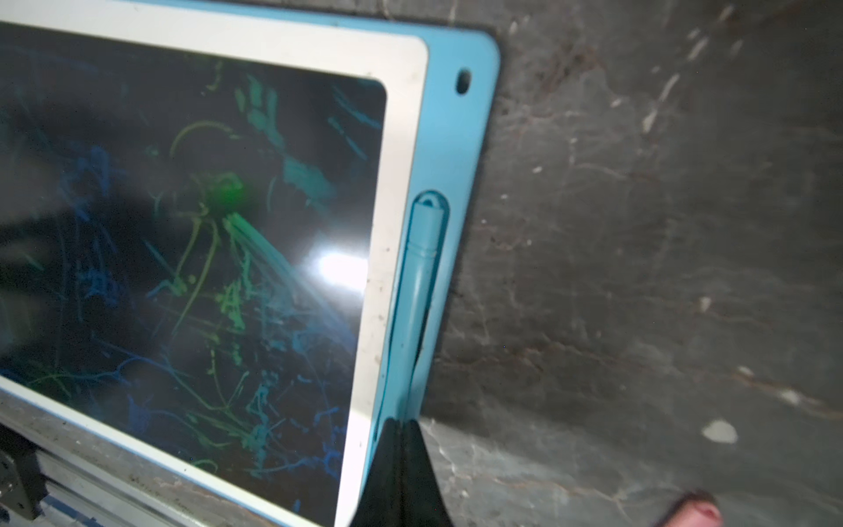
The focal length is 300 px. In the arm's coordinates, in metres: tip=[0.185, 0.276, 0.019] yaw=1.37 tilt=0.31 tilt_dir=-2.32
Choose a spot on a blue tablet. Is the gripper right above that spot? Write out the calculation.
Blue tablet: at (238, 156)
Where the gripper would land: (417, 414)
Error right in the picture ~ -0.055 m
Error up in the picture ~ 0.079 m
Picture right, in the arm's axes = (cos(yaw), sin(yaw)) = (cos(1.37), sin(1.37)) = (0.199, 0.980)
Picture up, in the arm's axes = (-sin(yaw), cos(yaw)) = (-0.980, 0.199)
Move = error right * picture right + error up * picture up = -0.055 * (0.199, 0.980) + 0.079 * (-0.980, 0.199) = (-0.088, -0.038) m
Target = tip + move = (0.185, 0.276) + (-0.088, -0.038) = (0.097, 0.238) m
Length of the move = sqrt((-0.088)**2 + (-0.038)**2) = 0.096 m
Lined up (within 0.02 m)? 0.096 >= 0.02, so no
